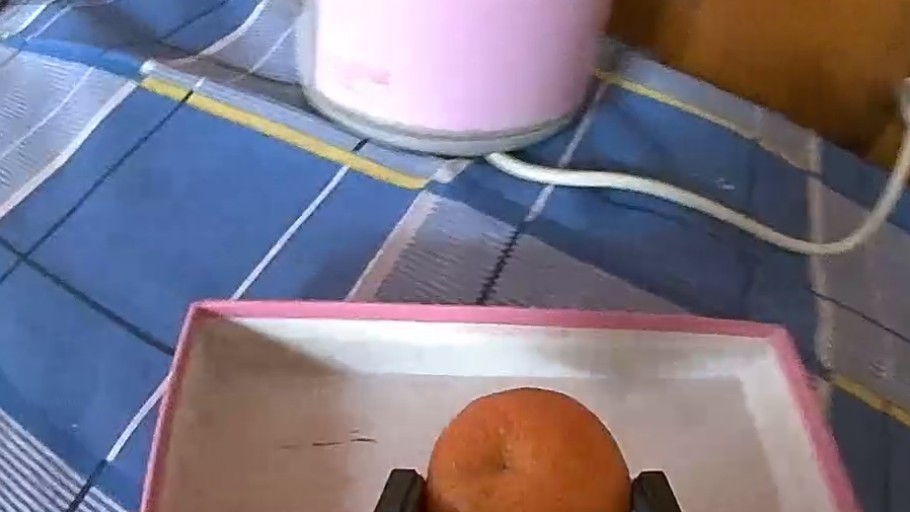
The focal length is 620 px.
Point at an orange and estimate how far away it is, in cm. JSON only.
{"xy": [526, 473], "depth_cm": 10.4}
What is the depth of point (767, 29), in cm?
35.6
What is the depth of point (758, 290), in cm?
25.6
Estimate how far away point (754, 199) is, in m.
0.30
